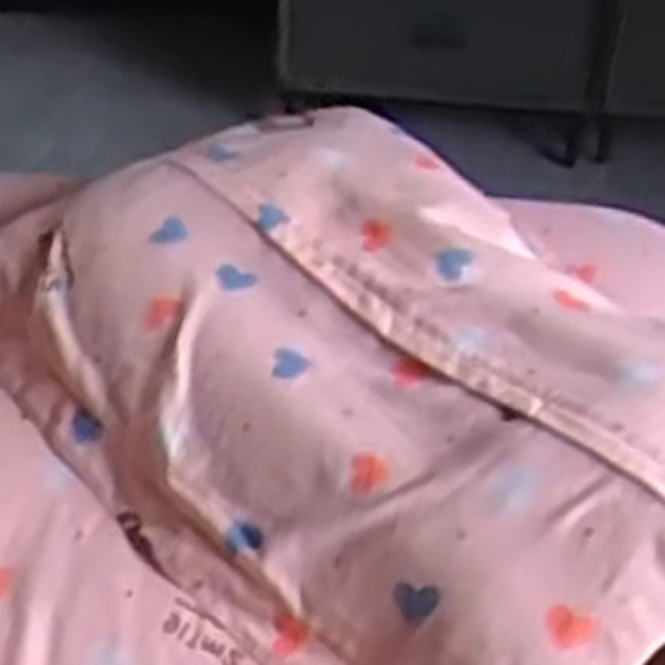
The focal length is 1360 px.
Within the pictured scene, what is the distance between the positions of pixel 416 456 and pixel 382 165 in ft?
1.19

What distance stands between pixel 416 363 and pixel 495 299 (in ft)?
0.28

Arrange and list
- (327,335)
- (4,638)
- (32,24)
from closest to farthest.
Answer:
(4,638), (327,335), (32,24)

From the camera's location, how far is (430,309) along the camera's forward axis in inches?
43.46

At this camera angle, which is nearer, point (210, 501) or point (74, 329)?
point (210, 501)

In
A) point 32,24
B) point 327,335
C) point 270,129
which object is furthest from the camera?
point 32,24

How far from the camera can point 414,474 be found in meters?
0.99

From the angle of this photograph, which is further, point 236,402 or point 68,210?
point 68,210

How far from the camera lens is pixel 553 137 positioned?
7.095ft

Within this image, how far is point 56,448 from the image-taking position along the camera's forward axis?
1.08 meters

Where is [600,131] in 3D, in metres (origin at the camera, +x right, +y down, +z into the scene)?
(0.424, -0.318, 2.184)

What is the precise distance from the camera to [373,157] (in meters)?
1.28

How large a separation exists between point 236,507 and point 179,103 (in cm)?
168.5

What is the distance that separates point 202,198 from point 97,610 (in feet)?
1.26

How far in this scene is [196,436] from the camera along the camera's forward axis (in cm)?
104.3

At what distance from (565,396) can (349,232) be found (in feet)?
0.88

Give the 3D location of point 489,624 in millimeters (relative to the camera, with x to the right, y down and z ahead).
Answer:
(104, 193, 897)

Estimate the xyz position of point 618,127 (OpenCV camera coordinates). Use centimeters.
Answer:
(45.4, -32.5, 219.4)

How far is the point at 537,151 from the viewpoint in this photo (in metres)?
2.20

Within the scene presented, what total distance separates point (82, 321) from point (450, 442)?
328mm

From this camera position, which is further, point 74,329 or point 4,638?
point 74,329

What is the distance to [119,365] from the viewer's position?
43.35 inches

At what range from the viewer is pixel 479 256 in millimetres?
1142
